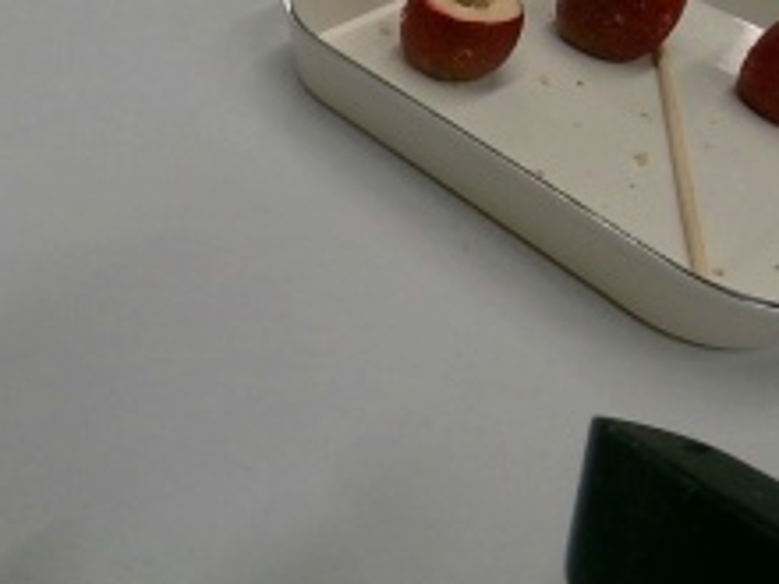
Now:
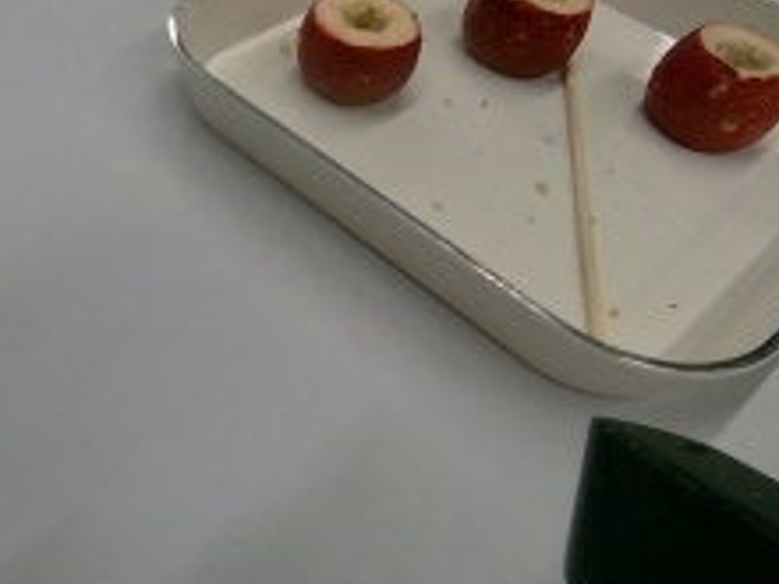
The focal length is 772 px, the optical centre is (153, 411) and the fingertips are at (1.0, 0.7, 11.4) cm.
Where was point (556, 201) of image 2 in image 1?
[656, 171]
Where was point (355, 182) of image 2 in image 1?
[467, 137]
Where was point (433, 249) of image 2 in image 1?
[547, 200]
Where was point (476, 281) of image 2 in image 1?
[591, 229]
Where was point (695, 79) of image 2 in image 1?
out of view
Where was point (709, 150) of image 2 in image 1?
out of view
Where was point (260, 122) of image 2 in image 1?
[371, 84]
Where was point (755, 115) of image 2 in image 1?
out of view
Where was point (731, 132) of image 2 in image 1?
out of view
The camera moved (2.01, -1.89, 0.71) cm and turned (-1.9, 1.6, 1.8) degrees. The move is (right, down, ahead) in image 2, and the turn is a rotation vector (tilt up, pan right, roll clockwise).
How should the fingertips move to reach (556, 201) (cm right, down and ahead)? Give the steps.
Match in image 1: (656, 171)
Lens distortion: small
Corrected for the turn = (656, 171) rotated by (1.9, -1.6, -1.8) degrees = (623, 132)
Parallax in y = 132 - 201 = -69 px
Pixels from centre = 132 - 411 = -279 px
Depth = (focal length · move down - pixels from centre · move ahead) / parallax = (772 · (-1.89) - (-279) · 0.71) / (-69) = (-1459.08 - (-198.09)) / (-69) = -1260.99 / (-69) = 18.3 cm
Right of the camera = (x - centre x) · depth / focal length = (556 - 153) · 18.3 / 772 = 9.6 cm
Down from the camera = (y - centre y) · depth / focal length = (201 - 411) · 18.3 / 772 = -5.0 cm
Offset = (right, down, depth) - fingertips = (9.6, -5.0, 18.3) - (1.0, 0.7, 11.4) = (8.6, -5.7, 6.9) cm
Is that point where the fingertips would close? no
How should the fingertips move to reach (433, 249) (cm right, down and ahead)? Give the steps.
Match in image 1: (547, 200)
Lens distortion: small
Corrected for the turn = (547, 200) rotated by (1.9, -1.6, -1.8) degrees = (517, 163)
Parallax in y = 163 - 249 = -86 px
Pixels from centre = 163 - 411 = -248 px
Depth = (focal length · move down - pixels from centre · move ahead) / parallax = (772 · (-1.89) - (-248) · 0.71) / (-86) = (-1459.08 - (-176.08)) / (-86) = -1283 / (-86) = 14.9 cm
Right of the camera = (x - centre x) · depth / focal length = (433 - 153) · 14.9 / 772 = 5.4 cm
Down from the camera = (y - centre y) · depth / focal length = (249 - 411) · 14.9 / 772 = -3.1 cm
Offset = (right, down, depth) - fingertips = (5.4, -3.1, 14.9) - (1.0, 0.7, 11.4) = (4.4, -3.8, 3.5) cm
Is that point where the fingertips would close? no
